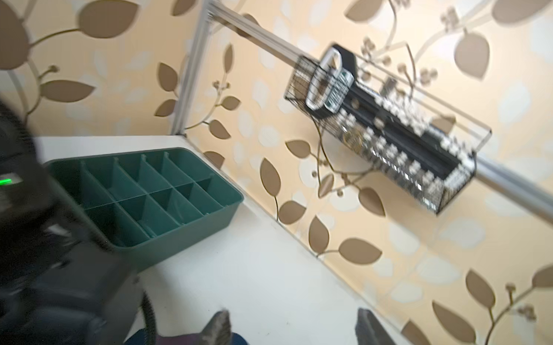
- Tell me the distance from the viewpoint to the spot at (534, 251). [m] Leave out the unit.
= 0.447
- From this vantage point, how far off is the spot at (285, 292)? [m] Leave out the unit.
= 0.539
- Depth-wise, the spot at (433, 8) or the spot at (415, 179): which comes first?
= spot at (415, 179)
